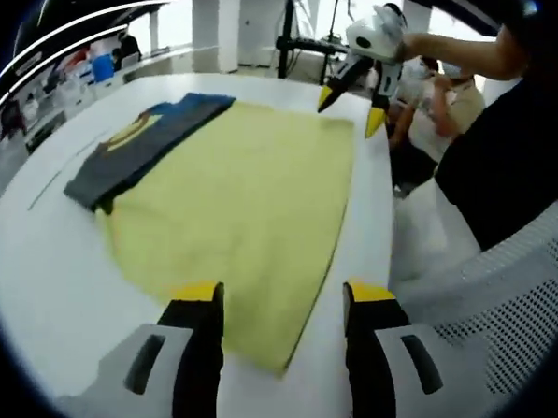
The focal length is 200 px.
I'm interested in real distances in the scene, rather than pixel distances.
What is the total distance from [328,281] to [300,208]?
0.246 ft

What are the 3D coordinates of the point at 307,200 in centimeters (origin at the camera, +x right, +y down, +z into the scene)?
(2.8, -0.8, 19.6)

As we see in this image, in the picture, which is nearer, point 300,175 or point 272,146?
point 300,175

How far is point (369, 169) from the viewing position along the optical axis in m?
0.240

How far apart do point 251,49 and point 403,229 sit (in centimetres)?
526.7

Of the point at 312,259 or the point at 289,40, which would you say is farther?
the point at 289,40

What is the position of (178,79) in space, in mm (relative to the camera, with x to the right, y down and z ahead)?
(-381, -483, 560)

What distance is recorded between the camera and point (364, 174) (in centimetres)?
23.3

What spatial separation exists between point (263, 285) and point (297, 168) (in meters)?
0.140

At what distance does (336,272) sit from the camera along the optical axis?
14.9 centimetres

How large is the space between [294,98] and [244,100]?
0.371 feet

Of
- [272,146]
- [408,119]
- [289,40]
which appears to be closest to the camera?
[272,146]

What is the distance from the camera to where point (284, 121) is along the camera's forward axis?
31.0cm

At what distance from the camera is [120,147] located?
0.799 feet

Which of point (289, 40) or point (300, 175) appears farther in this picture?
point (289, 40)

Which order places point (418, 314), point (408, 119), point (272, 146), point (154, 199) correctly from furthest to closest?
point (408, 119), point (272, 146), point (154, 199), point (418, 314)

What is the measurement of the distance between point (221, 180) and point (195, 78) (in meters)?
0.592

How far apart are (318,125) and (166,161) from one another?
0.241 metres

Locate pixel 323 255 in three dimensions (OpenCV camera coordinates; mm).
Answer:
(37, 39, 158)

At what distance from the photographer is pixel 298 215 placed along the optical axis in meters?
0.183

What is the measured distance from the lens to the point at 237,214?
0.589 ft

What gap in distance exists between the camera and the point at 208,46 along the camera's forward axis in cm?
292.4

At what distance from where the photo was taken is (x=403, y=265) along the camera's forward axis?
0.186 meters
